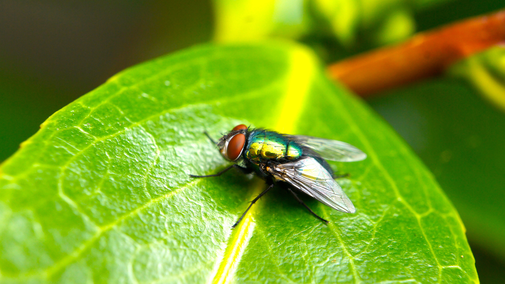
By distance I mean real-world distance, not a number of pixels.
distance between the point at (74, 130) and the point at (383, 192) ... 2 cm
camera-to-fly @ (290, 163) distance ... 3 cm
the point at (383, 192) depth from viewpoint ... 3 cm
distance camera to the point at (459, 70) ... 3 cm
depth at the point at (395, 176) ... 3 cm
